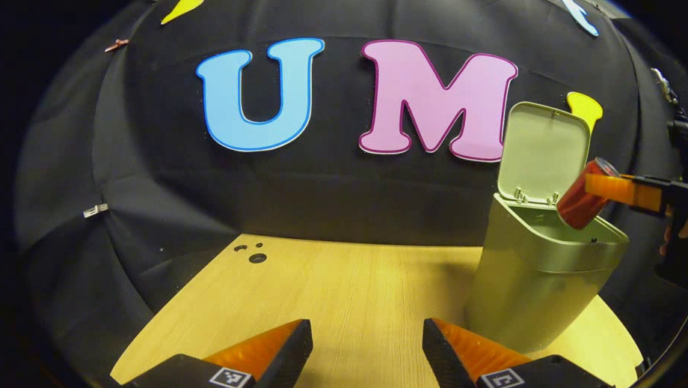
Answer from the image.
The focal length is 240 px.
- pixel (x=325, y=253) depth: 652 mm
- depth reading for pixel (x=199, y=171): 598 mm
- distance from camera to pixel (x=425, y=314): 405 mm
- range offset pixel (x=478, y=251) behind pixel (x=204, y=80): 140 mm
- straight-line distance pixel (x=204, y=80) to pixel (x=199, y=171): 289 mm
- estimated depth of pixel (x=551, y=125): 285 mm
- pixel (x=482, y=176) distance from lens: 503 mm
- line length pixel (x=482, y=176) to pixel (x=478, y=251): 282 mm
